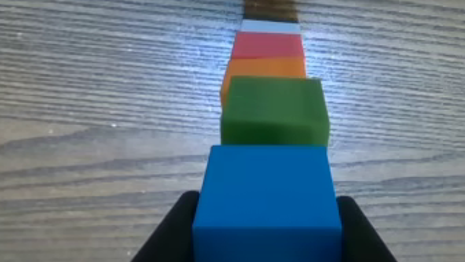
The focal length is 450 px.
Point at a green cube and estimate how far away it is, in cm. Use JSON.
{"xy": [275, 111], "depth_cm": 11.2}
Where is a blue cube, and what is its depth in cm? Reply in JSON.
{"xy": [268, 229], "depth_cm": 7.5}
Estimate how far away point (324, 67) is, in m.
0.212
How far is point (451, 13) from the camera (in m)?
0.200
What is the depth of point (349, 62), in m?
0.211
